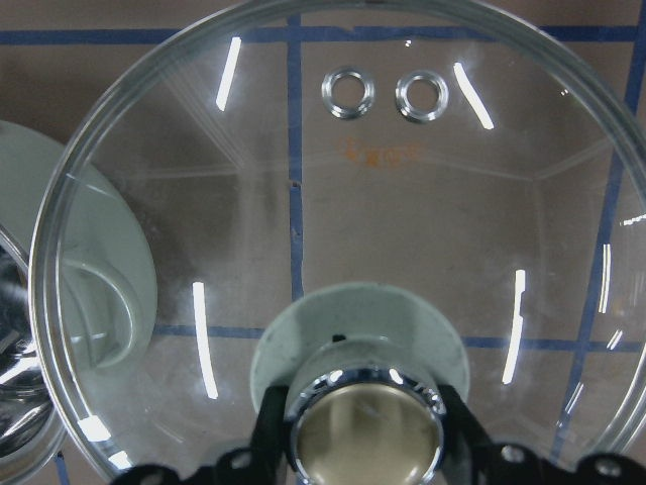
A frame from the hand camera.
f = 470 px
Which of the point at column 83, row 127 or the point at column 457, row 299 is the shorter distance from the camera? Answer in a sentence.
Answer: The point at column 83, row 127 is in front.
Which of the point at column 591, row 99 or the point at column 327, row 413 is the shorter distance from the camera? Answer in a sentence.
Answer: The point at column 327, row 413 is in front.
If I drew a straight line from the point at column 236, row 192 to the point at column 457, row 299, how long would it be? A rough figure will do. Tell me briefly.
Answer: Somewhere around 197 millimeters.
